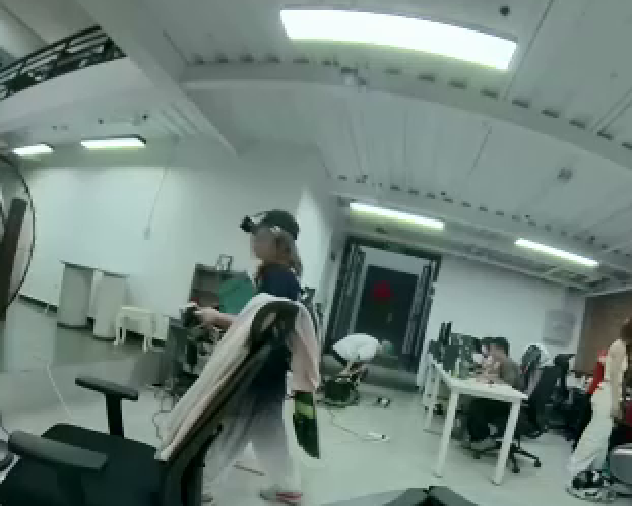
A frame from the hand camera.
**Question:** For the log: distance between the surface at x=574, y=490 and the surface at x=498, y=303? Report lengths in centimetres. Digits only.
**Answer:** 334

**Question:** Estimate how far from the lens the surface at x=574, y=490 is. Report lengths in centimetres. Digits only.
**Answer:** 132

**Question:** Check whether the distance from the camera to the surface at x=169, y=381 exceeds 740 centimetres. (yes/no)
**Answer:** No.

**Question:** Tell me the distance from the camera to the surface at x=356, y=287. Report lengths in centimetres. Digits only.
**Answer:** 539

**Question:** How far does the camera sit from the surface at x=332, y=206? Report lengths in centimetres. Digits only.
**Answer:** 478

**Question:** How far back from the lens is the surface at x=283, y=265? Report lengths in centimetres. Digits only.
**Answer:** 144

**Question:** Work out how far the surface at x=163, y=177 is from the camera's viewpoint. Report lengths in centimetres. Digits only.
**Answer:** 419

